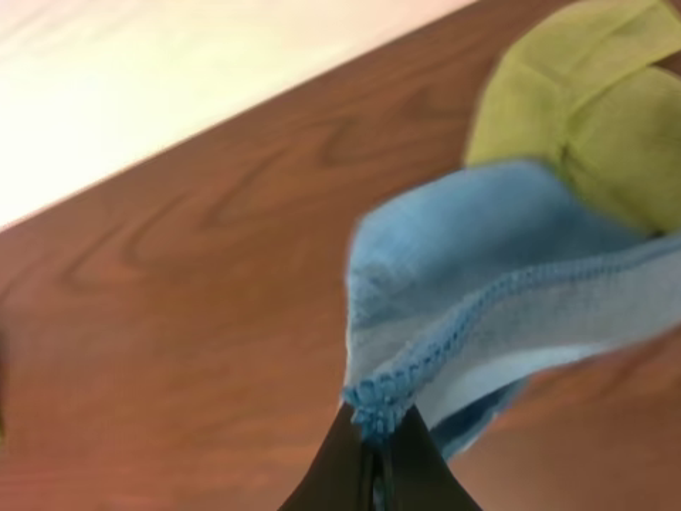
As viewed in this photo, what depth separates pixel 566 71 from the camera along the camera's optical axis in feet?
1.06

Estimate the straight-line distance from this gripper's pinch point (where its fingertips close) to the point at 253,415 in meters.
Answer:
0.33

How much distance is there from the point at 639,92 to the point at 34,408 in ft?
2.06

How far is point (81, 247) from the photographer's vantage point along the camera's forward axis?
1.765ft

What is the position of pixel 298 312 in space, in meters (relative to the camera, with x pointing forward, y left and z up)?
(0.400, 0.035, -0.049)

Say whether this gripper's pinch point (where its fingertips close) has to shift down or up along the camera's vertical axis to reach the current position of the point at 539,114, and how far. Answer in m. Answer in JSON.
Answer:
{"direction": "up", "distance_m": 0.138}

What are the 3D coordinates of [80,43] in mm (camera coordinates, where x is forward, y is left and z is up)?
(416, 229, 187)

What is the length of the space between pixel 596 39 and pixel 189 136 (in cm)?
40.2

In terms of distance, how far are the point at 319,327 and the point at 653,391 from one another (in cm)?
24.3

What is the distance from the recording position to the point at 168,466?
0.41 meters

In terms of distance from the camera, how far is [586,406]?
292 millimetres

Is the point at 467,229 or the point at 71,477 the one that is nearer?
the point at 467,229

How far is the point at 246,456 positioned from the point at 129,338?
0.587ft

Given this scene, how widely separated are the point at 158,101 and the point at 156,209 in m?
0.11

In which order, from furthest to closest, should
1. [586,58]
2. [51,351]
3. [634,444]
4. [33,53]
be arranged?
[51,351] → [33,53] → [586,58] → [634,444]

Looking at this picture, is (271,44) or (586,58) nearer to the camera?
(586,58)

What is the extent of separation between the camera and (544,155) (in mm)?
327

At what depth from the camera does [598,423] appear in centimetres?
28.7

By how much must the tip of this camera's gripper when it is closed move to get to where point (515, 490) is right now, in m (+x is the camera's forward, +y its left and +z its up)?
(0.203, -0.111, -0.122)

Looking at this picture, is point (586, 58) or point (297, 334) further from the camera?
point (297, 334)

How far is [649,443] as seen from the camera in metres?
0.27

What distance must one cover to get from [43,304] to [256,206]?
290 mm

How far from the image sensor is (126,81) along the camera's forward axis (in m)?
0.46

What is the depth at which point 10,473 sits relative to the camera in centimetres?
49.2

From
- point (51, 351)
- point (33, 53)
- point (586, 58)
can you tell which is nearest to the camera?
point (586, 58)

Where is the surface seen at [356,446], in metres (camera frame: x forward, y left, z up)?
(0.068, -0.003, -0.028)

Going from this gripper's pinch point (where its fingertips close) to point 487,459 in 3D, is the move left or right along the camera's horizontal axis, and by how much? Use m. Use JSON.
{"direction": "right", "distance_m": 0.095}
